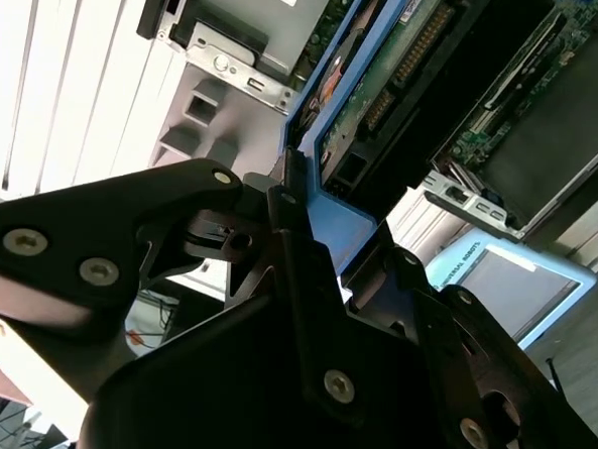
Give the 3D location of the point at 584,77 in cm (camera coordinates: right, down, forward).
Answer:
(26.6, -13.7, 36.7)

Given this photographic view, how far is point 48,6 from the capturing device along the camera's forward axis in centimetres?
40.0

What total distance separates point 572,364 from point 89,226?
240.8 centimetres

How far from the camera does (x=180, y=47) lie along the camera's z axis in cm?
26.2

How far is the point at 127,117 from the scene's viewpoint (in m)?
0.461

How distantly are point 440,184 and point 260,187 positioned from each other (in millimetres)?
221

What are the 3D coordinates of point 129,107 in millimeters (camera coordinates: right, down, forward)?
(-194, -134, 454)

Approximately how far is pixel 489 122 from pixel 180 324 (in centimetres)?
112.3

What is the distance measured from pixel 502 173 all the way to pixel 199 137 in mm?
337

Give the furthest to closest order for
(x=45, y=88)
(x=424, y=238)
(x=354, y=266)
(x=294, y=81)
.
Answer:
(x=424, y=238)
(x=45, y=88)
(x=294, y=81)
(x=354, y=266)

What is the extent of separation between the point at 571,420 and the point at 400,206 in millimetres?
434

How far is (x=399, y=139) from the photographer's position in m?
0.124

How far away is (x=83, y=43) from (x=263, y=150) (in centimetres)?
22.1

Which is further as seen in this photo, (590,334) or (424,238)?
(590,334)

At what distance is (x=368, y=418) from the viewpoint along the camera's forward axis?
6.7 centimetres

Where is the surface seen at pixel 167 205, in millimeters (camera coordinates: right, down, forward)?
(-30, -4, 90)

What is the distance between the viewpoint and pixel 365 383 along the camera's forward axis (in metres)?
0.069

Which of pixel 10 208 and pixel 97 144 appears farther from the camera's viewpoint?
pixel 97 144

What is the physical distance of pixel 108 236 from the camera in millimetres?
75

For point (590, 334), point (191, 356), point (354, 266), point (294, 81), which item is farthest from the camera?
point (590, 334)

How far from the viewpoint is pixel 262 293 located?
0.285ft

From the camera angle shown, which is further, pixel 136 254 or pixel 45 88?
pixel 45 88

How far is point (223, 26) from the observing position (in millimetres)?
266
